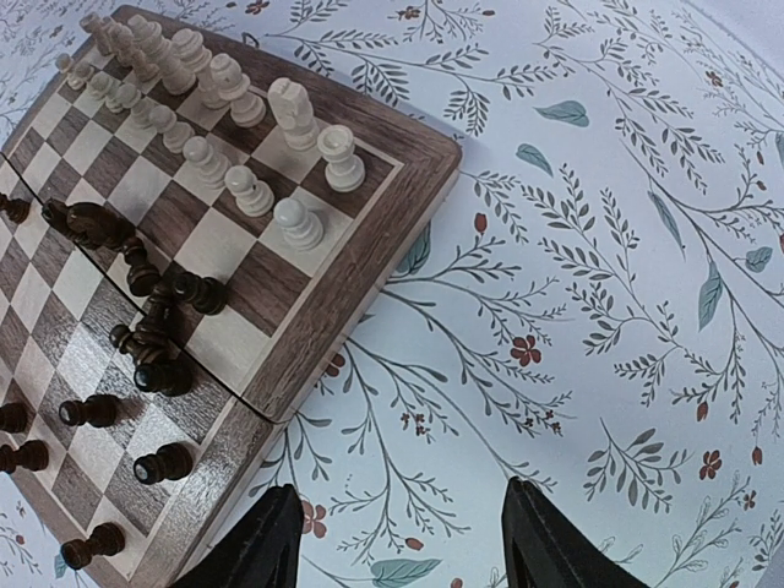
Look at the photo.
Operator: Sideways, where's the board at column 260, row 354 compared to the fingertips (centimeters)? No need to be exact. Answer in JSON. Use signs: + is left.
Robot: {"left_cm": 5}
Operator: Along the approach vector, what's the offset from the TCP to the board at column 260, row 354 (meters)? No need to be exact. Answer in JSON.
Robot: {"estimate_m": 0.07}
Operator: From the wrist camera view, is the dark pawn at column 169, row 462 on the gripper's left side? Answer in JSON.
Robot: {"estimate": true}
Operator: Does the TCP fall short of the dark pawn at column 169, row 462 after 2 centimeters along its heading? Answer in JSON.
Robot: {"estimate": true}
